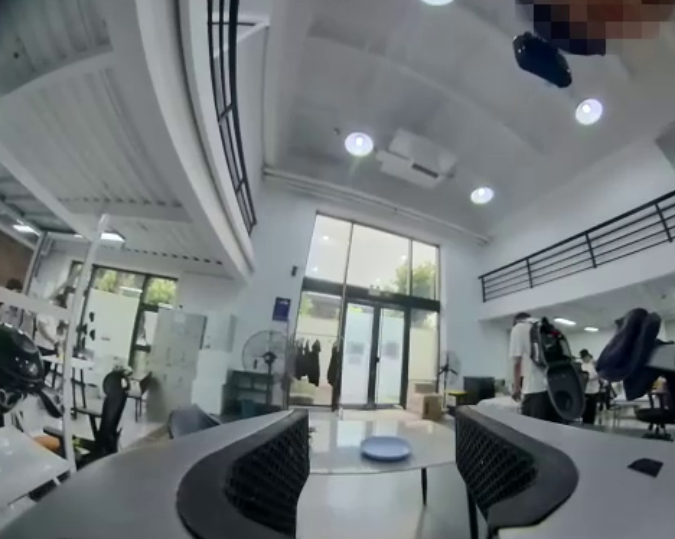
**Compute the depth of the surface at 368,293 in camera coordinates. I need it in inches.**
187.9 inches.

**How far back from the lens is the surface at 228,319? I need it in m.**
3.525 metres.

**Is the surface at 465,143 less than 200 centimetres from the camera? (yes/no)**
No.

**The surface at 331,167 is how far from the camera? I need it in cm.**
529.0 centimetres.

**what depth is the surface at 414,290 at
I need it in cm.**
507.3 centimetres.

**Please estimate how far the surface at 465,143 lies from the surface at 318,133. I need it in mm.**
3180 millimetres.

